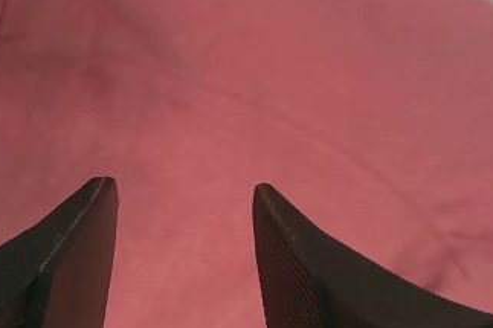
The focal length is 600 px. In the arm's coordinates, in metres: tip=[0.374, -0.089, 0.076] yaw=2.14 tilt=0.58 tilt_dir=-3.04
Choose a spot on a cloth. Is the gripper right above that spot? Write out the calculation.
Cloth: at (49, 2)
Where the gripper would land: (138, 126)
Offset right in the image ≈ -0.026 m
Offset up in the image ≈ 0.041 m
Image right, in the arm's axes = (cos(yaw), sin(yaw)) = (cos(2.14), sin(2.14)) = (-0.539, 0.842)
Image up, in the arm's axes = (-sin(yaw), cos(yaw)) = (-0.842, -0.539)
Move = offset right * image right + offset up * image up = -0.026 * (-0.539, 0.842) + 0.041 * (-0.842, -0.539) = (-0.021, -0.044) m
Goal = tip + move = (0.374, -0.089) + (-0.021, -0.044) = (0.353, -0.133) m
Length of the move = sqrt((-0.021)^2 + (-0.044)^2) = 0.049 m
Lined up (within 0.02 m)? 0.049 >= 0.02, so no
